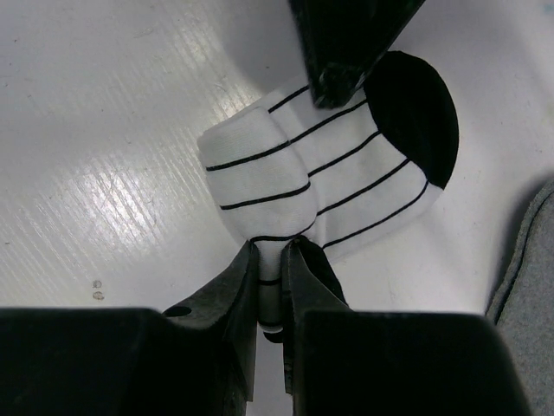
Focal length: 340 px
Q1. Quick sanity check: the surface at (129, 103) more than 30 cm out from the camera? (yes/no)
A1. no

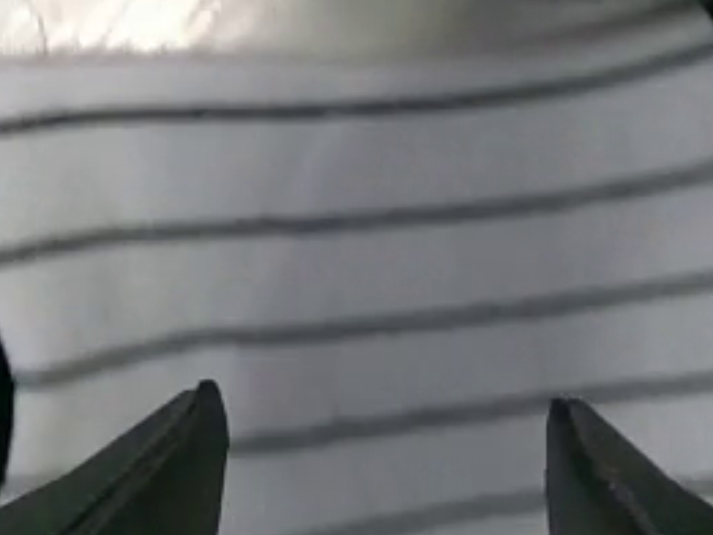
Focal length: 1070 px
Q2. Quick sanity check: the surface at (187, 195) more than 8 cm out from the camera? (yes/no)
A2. yes

